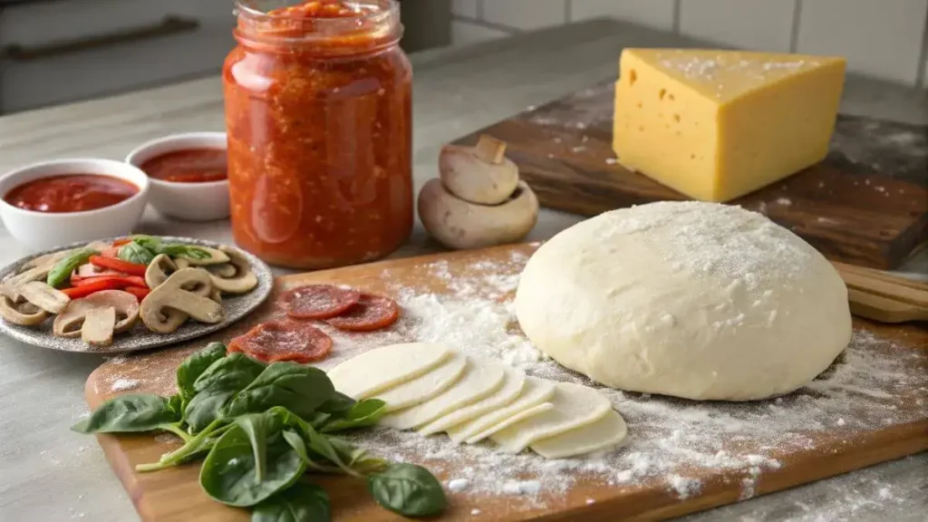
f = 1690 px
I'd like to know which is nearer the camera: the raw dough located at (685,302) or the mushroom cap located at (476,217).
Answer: the raw dough
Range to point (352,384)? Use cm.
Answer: about 78.7 cm
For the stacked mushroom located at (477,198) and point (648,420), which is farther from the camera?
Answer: the stacked mushroom located at (477,198)
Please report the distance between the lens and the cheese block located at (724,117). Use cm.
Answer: about 99.0 cm
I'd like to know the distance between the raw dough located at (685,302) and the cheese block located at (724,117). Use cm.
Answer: about 22.6 cm
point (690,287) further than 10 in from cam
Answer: yes
